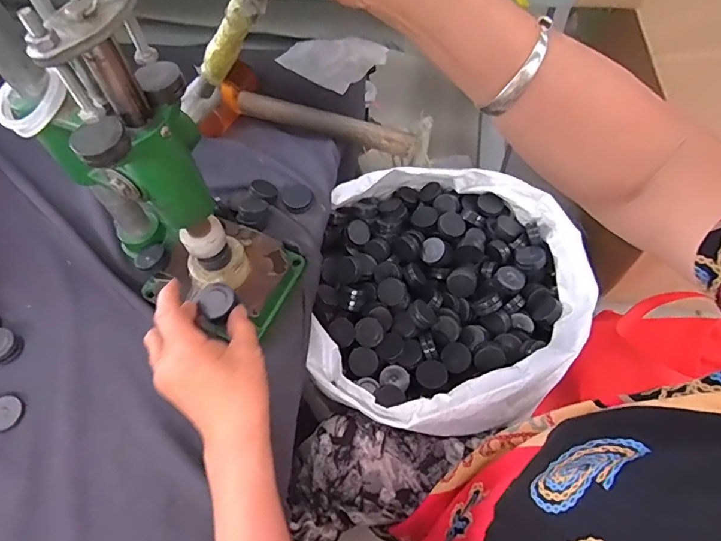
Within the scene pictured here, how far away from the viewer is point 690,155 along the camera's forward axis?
292mm

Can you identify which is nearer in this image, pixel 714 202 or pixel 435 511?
pixel 714 202

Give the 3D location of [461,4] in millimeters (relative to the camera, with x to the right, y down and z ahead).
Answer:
(54, -143, 251)

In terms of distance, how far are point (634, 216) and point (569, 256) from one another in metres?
0.232

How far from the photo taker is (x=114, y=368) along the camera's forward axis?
449 mm

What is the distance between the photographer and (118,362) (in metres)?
0.451

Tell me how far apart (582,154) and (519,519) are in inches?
9.71

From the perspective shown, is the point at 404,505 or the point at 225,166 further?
the point at 225,166

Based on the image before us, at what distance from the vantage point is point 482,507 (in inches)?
14.47

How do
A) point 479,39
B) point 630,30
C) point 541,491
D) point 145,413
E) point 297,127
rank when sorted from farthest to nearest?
1. point 630,30
2. point 297,127
3. point 145,413
4. point 541,491
5. point 479,39

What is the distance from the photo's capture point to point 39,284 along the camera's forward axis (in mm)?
498

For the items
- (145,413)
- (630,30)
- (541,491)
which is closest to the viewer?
(541,491)

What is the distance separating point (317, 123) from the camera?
0.592m

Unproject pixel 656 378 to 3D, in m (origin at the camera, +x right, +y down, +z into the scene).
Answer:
(0.405, 0.149, 0.650)

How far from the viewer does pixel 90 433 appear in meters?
0.414

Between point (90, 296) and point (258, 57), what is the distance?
0.426 meters

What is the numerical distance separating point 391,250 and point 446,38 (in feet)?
1.109

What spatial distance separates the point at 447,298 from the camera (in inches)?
22.16

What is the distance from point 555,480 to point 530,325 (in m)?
0.280

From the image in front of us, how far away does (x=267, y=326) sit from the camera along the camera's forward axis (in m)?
0.462

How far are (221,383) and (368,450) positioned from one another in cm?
18.1

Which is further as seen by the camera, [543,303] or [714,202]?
[543,303]

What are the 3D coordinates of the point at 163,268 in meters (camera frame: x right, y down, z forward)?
(-0.208, -0.002, 0.472)
